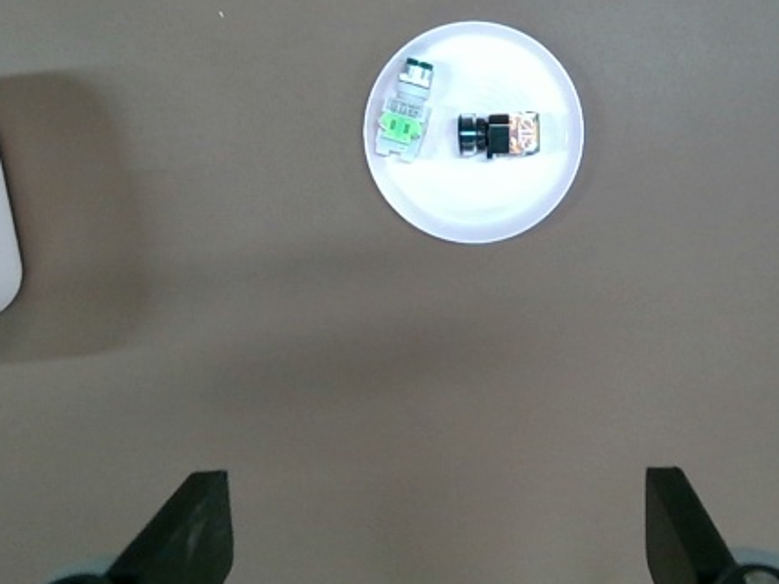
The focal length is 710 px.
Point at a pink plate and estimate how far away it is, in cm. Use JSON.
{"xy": [498, 210], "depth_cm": 61.5}
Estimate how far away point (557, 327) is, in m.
0.630
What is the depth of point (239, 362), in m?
0.645
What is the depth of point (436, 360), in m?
0.638
